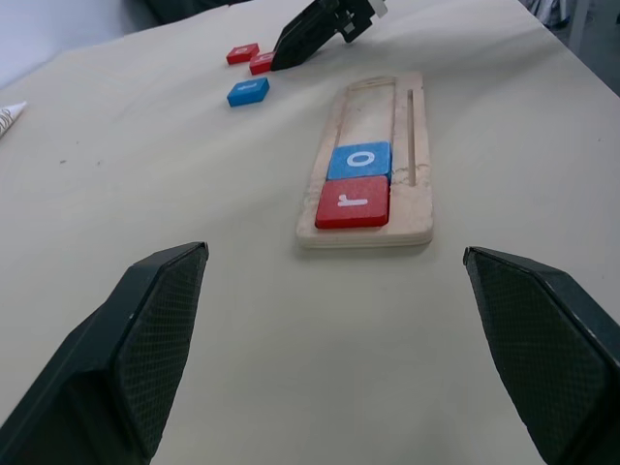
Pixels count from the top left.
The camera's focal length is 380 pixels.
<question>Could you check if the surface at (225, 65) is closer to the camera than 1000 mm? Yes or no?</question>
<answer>yes</answer>
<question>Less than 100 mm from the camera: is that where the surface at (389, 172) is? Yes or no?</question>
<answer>no</answer>
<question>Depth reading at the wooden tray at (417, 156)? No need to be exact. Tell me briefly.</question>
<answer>Around 217 mm.</answer>
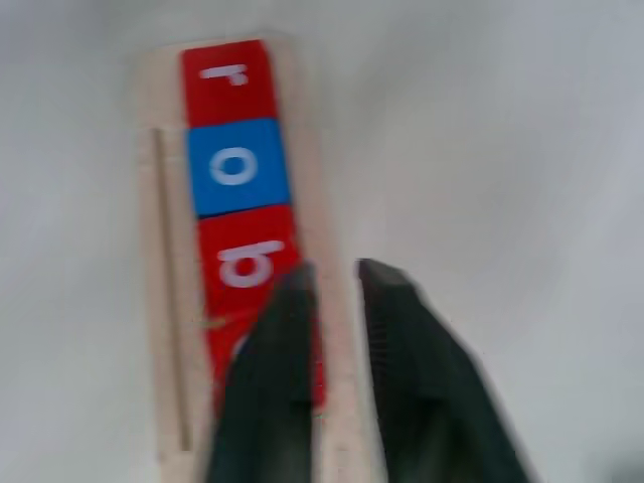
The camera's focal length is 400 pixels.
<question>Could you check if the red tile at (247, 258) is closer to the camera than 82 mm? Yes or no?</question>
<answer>no</answer>
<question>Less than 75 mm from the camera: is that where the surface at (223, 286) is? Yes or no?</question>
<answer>no</answer>
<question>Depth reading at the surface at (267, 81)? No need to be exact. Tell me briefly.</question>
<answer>Around 133 mm.</answer>
